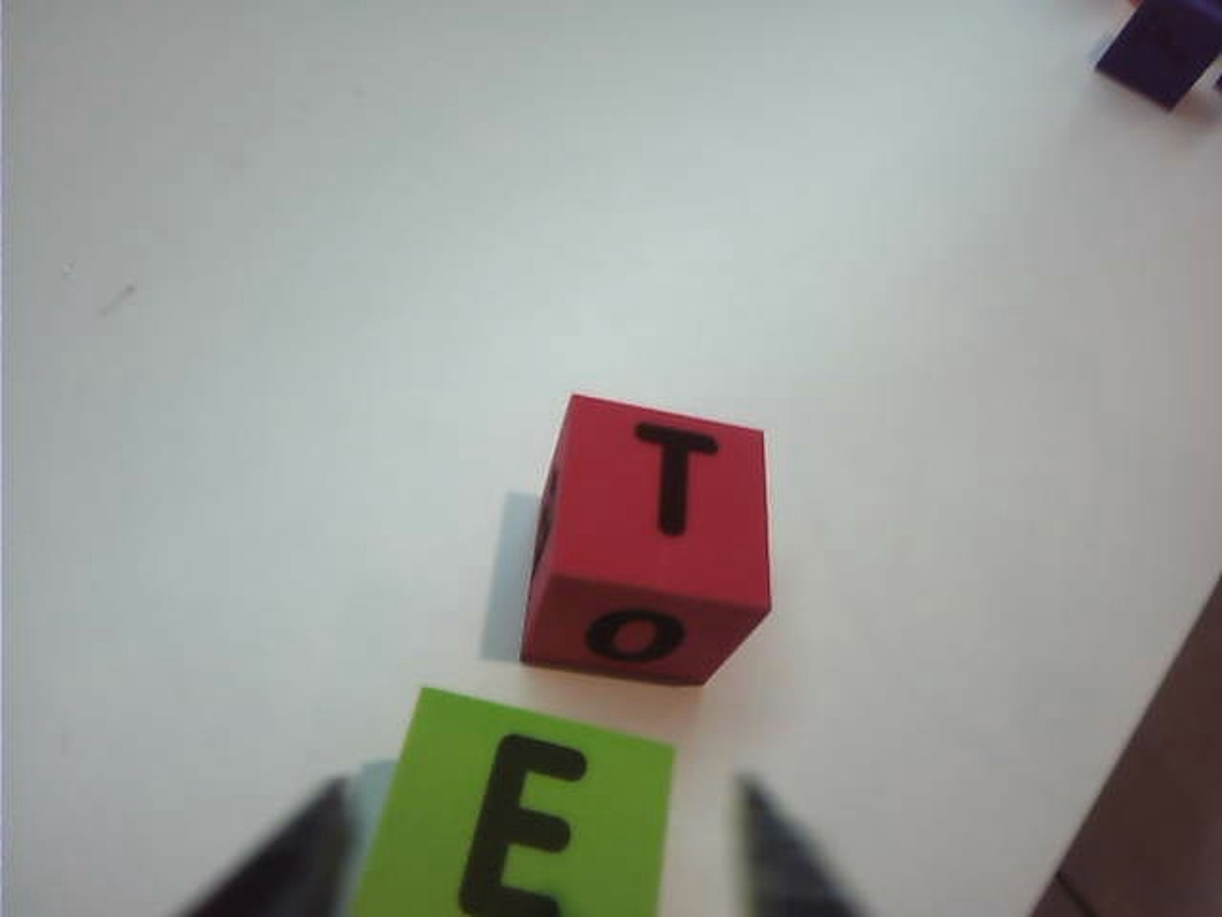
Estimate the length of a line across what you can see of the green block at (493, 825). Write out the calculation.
Actual span ≈ 4.9 cm
Edges: (389, 801), (658, 863)
Span in the image = √((658 - 389)² + (863 - 801)²) = 276 px
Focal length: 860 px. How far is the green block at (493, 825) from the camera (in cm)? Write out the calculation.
Depth = focal length · actual span / span in the image = 860 · 4.9 / 276 = 15.3 cm
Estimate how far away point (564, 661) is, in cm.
22.5
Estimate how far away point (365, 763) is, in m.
0.203
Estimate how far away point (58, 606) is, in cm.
20.6
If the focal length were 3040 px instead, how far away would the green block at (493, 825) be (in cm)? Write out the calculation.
Depth = focal length · actual span / span in the image = 3040 · 4.9 / 276 = 54.0 cm
